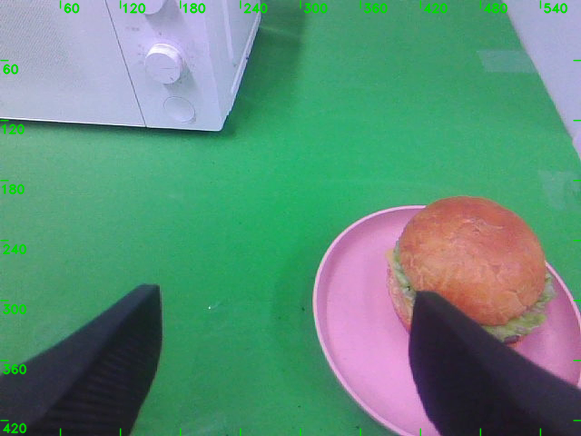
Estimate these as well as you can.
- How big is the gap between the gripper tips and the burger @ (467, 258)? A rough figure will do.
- About 8 in.
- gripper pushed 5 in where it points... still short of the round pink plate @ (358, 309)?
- Yes.
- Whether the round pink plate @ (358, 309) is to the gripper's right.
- Yes.
